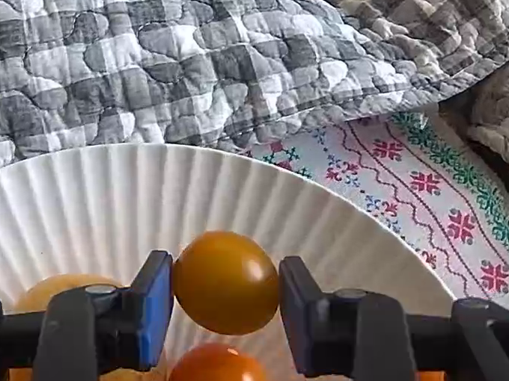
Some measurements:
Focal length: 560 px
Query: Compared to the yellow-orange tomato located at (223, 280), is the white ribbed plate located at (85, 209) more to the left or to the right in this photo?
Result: left
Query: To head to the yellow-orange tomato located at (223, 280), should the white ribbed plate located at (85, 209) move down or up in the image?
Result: down
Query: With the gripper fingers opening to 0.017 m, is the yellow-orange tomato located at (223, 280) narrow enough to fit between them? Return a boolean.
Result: false
